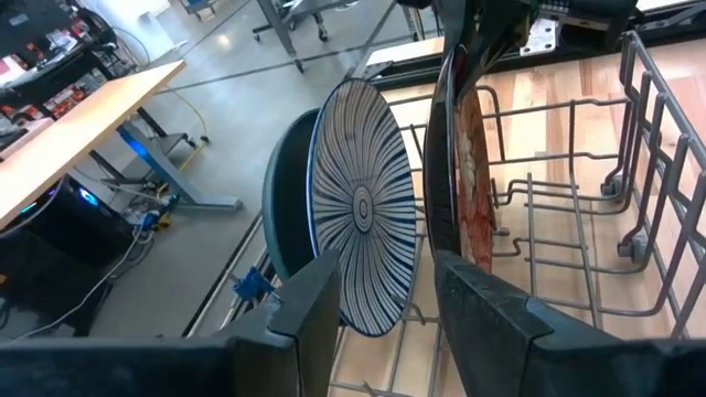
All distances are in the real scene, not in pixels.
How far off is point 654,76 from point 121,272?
2.491 metres

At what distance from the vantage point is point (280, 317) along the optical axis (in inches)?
2.56

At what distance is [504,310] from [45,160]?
6.357ft

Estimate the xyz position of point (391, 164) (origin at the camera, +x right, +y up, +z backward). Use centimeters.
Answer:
(3.5, 3.7, -35.7)

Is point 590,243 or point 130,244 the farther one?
point 130,244

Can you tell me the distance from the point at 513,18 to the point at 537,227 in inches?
8.42

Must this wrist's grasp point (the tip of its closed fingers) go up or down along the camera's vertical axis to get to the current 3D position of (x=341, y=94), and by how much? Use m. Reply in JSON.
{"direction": "up", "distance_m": 0.099}

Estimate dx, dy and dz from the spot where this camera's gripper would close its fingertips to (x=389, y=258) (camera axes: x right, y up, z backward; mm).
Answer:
(20, -32, -213)

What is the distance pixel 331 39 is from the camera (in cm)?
334.1

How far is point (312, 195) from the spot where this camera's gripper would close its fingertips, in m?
0.128

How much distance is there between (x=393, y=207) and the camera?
34.8cm

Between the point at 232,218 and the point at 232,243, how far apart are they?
194 mm

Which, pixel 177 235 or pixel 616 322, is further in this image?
pixel 177 235

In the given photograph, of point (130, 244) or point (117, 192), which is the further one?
point (117, 192)

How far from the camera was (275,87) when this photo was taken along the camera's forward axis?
305.9 cm

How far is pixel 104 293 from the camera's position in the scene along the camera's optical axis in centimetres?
197.2

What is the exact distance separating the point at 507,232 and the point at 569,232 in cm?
5.8

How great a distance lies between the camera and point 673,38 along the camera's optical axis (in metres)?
0.481

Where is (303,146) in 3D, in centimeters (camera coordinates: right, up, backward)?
(-3.9, 4.2, -26.9)

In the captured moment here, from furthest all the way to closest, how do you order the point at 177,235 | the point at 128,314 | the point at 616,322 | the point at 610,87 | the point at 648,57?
1. the point at 177,235
2. the point at 128,314
3. the point at 610,87
4. the point at 616,322
5. the point at 648,57

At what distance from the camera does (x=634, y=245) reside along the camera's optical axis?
12.03 inches

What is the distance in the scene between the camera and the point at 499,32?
25.7 cm

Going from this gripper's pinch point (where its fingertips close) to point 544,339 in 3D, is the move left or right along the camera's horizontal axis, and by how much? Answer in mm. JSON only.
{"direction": "right", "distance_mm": 20}

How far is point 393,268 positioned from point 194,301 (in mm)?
1668

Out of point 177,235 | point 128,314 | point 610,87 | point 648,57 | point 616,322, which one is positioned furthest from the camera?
point 177,235

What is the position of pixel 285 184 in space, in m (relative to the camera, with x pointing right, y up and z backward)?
(-0.050, 0.012, -0.254)

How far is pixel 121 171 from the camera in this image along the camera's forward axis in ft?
9.082
